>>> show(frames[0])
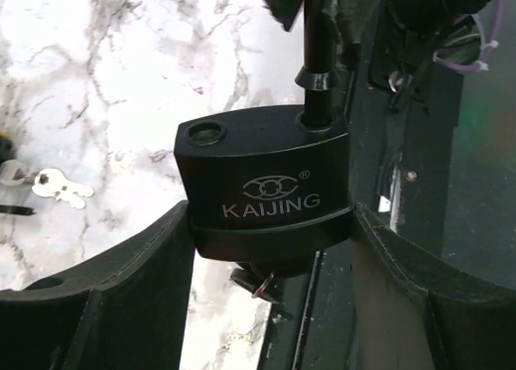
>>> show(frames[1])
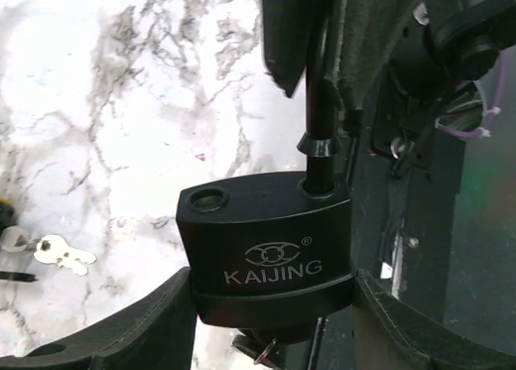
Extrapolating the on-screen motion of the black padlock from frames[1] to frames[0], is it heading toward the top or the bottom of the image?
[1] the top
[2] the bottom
[1] the top
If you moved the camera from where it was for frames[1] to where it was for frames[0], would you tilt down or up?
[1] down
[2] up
[1] down
